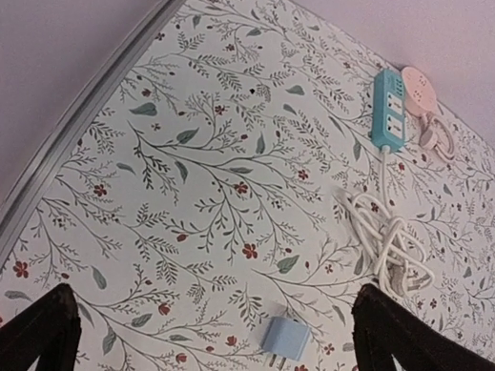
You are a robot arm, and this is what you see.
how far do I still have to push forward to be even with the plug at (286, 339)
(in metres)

0.118 m

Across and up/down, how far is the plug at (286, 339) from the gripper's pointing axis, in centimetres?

right by 7.5 cm, then down by 22.7 cm

